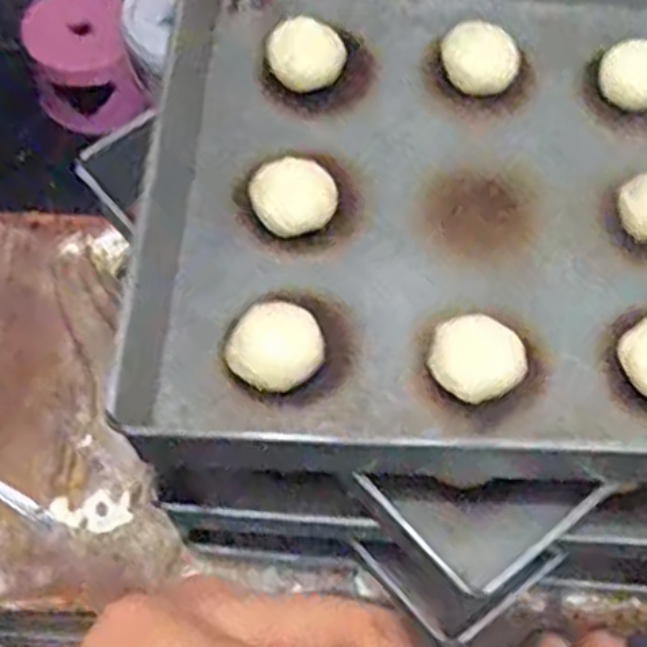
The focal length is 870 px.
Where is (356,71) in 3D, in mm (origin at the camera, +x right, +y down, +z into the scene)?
(27, -175, 659)

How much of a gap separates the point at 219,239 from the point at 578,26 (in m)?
0.32

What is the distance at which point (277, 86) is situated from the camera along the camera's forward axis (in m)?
0.65

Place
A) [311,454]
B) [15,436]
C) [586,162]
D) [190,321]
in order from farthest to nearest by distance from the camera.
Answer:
[15,436]
[586,162]
[190,321]
[311,454]

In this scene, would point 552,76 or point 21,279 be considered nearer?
point 552,76

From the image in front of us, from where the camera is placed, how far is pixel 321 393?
53.4 cm

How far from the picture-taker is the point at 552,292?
0.56m

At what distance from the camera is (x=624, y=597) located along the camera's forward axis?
69.5 centimetres

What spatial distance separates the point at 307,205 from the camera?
0.59 meters

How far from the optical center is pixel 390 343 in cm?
54.6

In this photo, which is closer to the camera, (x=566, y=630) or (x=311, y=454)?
(x=311, y=454)

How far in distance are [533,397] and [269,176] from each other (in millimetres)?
227

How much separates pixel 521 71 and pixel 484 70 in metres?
0.03

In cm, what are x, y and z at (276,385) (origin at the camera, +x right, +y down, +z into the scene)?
(-2.7, 3.9, 53.2)

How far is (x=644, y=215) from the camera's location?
0.58 m

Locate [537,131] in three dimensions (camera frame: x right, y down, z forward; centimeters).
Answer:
(15.6, -13.6, 64.3)

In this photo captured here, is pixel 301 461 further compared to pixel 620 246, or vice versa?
pixel 620 246

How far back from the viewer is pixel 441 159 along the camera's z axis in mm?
625

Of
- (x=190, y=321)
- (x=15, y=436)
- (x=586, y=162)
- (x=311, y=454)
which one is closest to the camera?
(x=311, y=454)

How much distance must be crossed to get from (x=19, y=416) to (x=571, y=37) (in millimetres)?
565

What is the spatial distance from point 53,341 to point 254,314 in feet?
1.16

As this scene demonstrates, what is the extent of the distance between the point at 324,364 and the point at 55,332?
0.39 m

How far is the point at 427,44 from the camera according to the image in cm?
66.7
